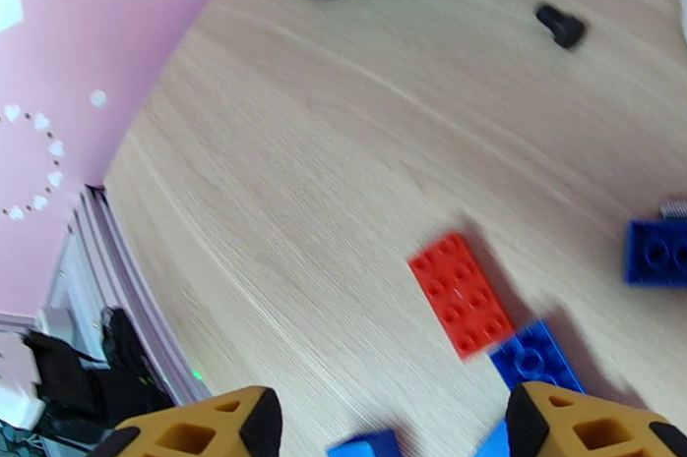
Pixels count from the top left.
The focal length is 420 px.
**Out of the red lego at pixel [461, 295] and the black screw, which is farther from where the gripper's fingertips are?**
black screw

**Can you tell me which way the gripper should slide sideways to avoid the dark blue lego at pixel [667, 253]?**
left

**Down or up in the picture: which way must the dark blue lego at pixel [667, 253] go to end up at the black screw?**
up

